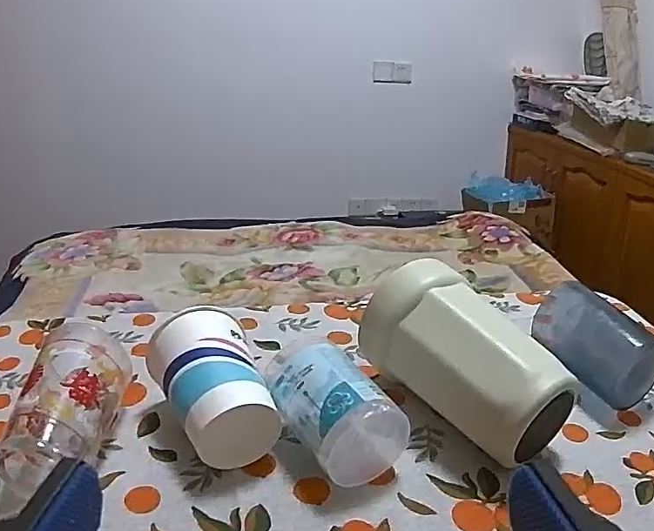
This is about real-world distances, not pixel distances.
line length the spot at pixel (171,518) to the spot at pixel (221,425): 59 millimeters.
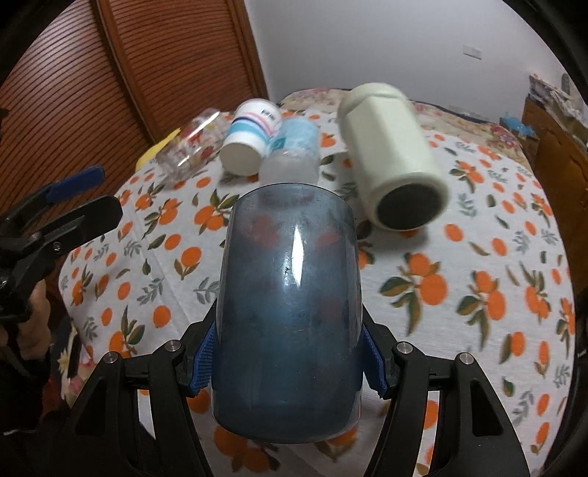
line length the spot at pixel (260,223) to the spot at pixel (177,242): 160 millimeters.
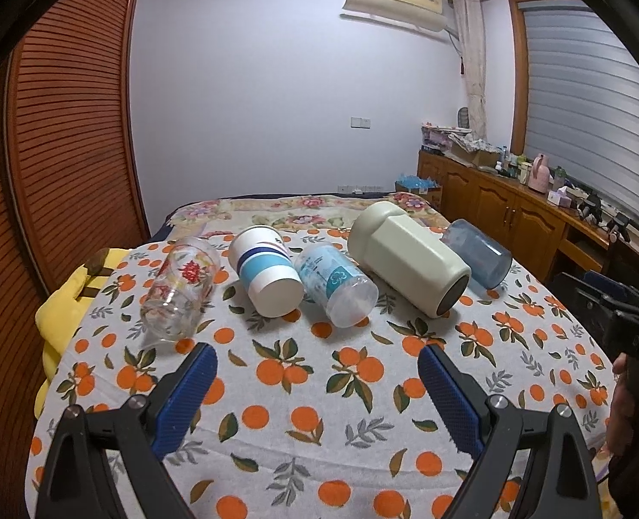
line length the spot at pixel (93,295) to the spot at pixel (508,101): 2609 millimeters.
